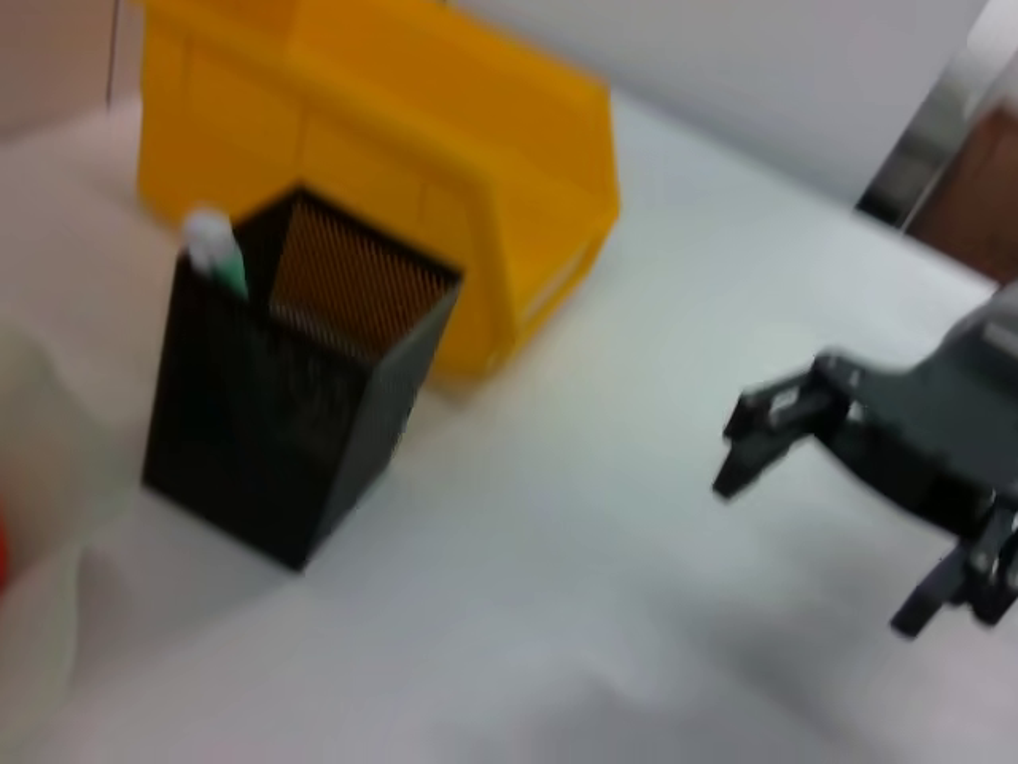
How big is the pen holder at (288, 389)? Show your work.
Actual size ≈ 12.2 cm
Opposite edges: (200, 515), (359, 221)
Apparent size = √((359 - 200)² + (515 - 221)²) = 334 px
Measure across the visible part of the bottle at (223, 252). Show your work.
Actual size ≈ 1.5 cm
Opposite edges: (193, 263), (240, 247)
Apparent size = √((240 - 193)² + (263 - 247)²) = 50 px
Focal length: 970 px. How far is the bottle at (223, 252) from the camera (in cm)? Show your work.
Depth = focal length × actual size / apparent size = 970 × 1.5 / 50 = 29.1 cm
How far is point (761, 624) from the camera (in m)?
0.415
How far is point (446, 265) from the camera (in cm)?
34.6
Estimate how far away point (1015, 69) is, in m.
2.540
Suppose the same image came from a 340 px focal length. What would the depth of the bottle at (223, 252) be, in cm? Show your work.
Depth = focal length × actual size / apparent size = 340 × 1.5 / 50 = 10.2 cm
